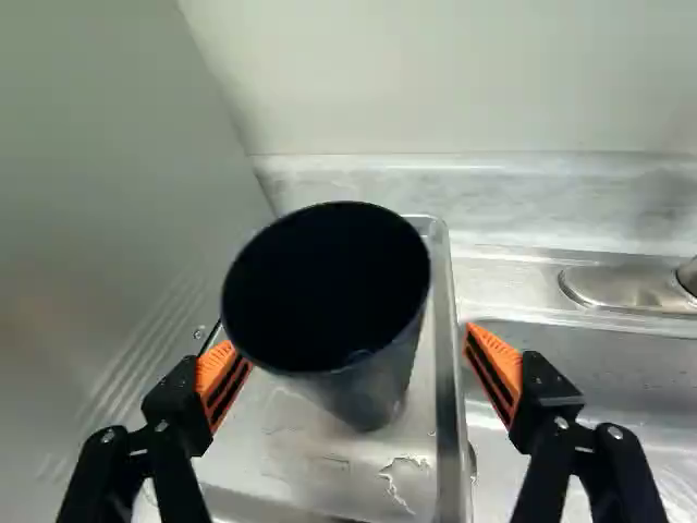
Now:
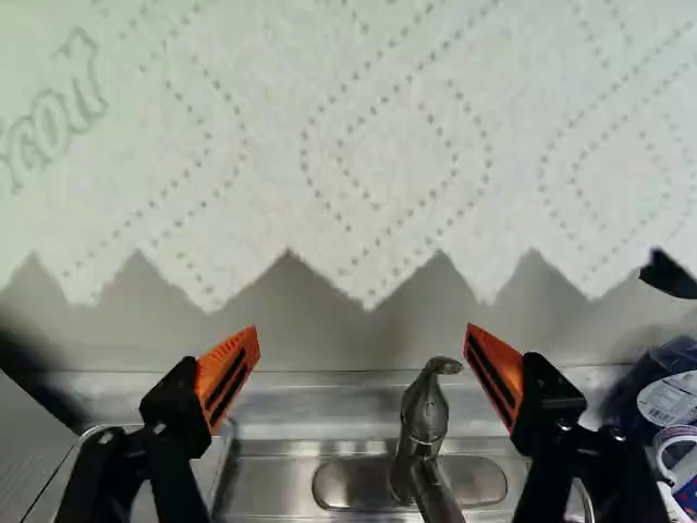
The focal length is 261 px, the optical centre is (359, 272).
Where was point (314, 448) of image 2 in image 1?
[541, 254]
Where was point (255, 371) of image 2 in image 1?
[479, 151]
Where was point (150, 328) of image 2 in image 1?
[375, 65]
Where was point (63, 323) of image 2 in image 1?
[269, 64]
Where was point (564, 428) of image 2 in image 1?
on the gripper
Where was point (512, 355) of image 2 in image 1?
moved
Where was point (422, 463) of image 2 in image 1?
out of view
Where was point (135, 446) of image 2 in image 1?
on the gripper
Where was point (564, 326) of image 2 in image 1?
out of view
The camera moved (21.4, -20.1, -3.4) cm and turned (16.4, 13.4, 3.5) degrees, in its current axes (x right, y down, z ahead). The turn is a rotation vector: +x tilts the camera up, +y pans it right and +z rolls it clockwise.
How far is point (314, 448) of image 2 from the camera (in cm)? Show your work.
Match in image 1: (541, 254)
Lens distortion: small
Corrected for the turn = (541, 254) rotated by (-16.4, -13.4, -3.5) degrees = (464, 319)
Disparity in x = 464 - 314 = 150 px
Pixels from centre = 464 - 359 = 105 px
Depth = (focal length · move right - pixels from centre · move ahead) / disparity = (261 · 21.4 - 105 · (-3.4)) / 150 = (5585.4 - (-357)) / 150 = 5942.4 / 150 = 39.6 cm
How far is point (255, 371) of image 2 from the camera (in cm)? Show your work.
Match in image 1: (479, 151)
Lens distortion: small
Corrected for the turn = (479, 151) rotated by (-16.4, -13.4, -3.5) degrees = (400, 234)
Disparity in x = 400 - 255 = 145 px
Pixels from centre = 400 - 359 = 41 px
Depth = (focal length · move right - pixels from centre · move ahead) / disparity = (261 · 21.4 - 41 · (-3.4)) / 145 = (5585.4 - (-139.4)) / 145 = 5724.8 / 145 = 39.5 cm
